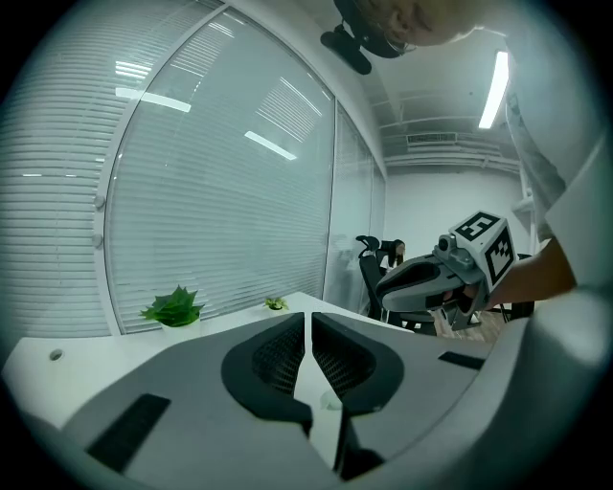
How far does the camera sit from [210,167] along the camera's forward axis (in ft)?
1.354

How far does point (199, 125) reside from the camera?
346 millimetres

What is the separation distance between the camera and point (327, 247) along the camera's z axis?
1.034 m

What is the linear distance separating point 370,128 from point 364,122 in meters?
0.258

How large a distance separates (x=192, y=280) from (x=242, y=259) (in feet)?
0.675

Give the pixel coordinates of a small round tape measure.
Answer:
(329, 403)

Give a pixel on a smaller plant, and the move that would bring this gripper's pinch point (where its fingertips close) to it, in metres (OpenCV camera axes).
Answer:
[277,302], offset (-0.118, 0.164, 0.397)

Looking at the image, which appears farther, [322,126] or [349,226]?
[349,226]

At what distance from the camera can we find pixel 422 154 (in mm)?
1984

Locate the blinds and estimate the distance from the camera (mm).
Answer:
[211, 190], 430 mm

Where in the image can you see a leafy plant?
[172, 307]

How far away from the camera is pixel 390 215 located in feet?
8.546

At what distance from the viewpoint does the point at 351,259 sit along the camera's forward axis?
1428 millimetres

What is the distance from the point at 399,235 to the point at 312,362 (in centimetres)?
282.9

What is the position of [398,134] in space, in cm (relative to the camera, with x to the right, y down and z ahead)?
(175.4, -210.6, 210.6)

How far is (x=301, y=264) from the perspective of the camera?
83.8 cm

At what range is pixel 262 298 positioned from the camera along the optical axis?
0.645m

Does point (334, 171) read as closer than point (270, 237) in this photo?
No

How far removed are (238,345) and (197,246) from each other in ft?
1.622

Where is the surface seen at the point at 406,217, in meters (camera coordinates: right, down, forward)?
(1.899, -0.507, 2.438)

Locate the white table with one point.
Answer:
[115,335]

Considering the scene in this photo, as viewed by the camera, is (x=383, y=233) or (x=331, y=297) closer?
(x=331, y=297)
